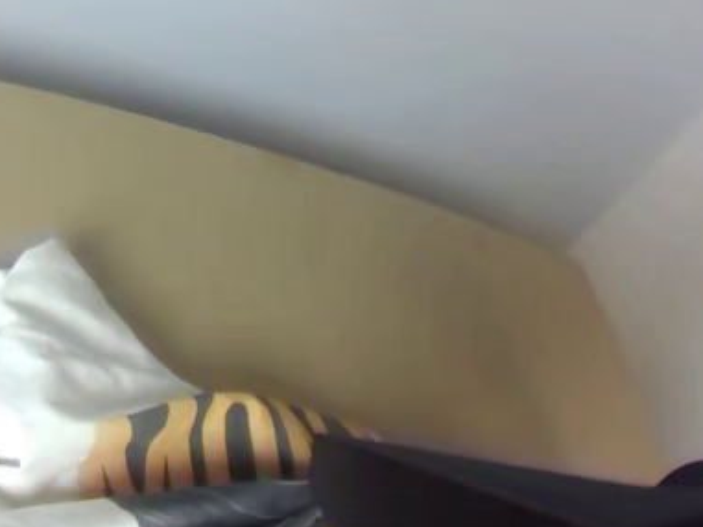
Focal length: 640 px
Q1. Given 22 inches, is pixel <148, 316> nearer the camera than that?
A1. Yes.

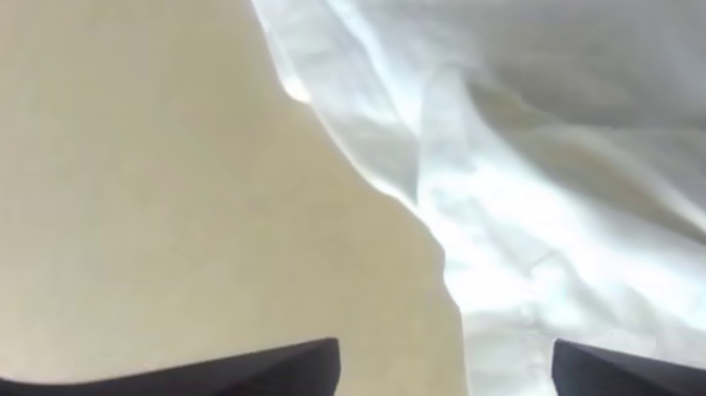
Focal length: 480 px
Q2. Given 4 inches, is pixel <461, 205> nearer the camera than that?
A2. No.

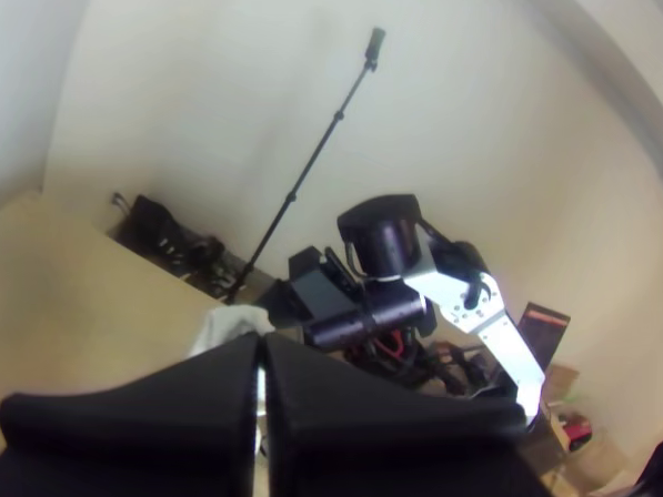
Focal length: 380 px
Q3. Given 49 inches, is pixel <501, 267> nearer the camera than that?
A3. No.

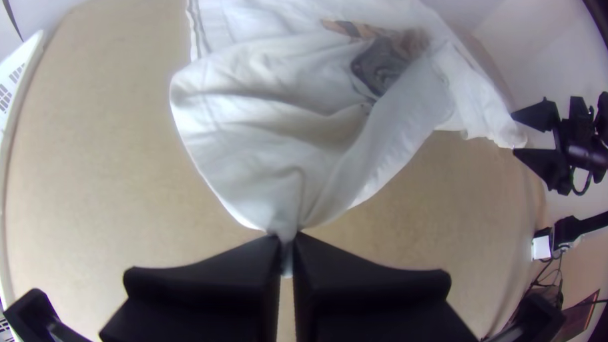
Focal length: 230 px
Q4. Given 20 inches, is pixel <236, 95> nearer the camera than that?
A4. Yes.

